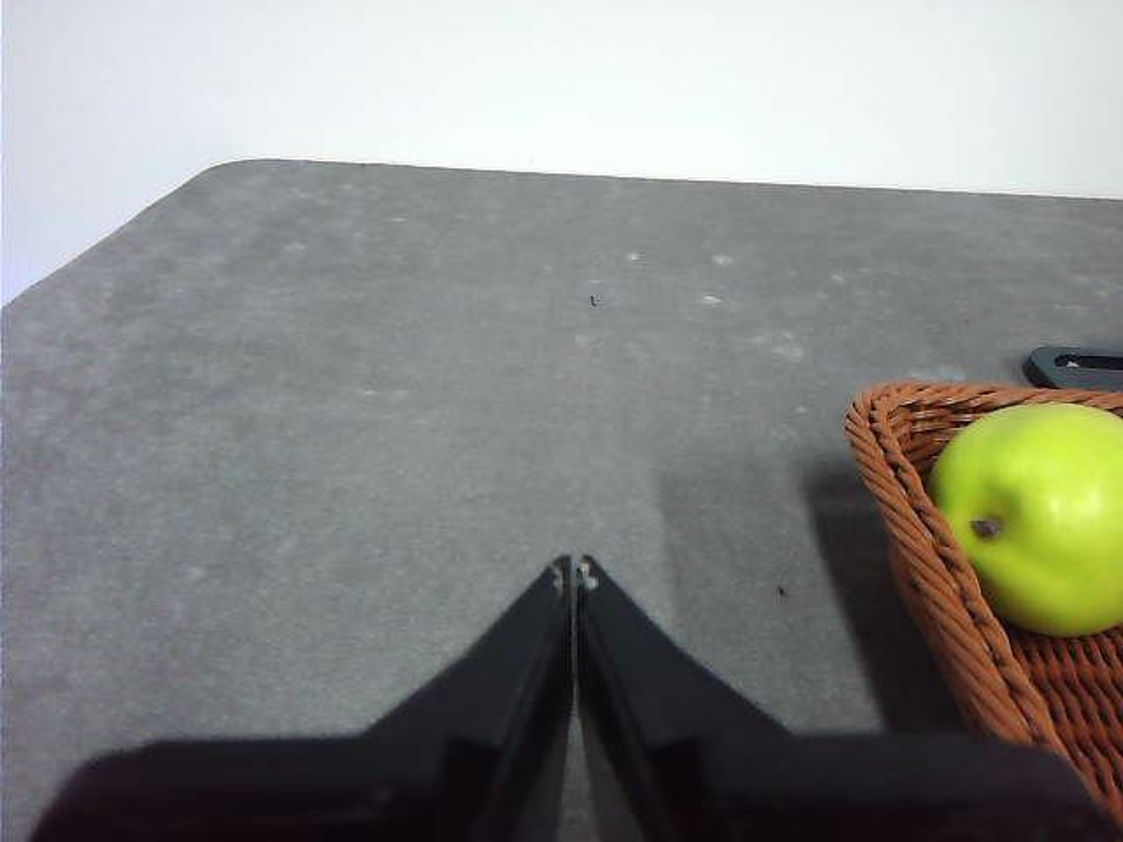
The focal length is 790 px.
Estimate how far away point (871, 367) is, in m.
0.450
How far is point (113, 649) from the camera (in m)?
0.264
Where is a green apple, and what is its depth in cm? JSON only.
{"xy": [1037, 513], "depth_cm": 23.1}
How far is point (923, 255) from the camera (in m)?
0.602
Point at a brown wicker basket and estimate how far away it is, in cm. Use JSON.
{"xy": [913, 509], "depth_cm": 24.1}
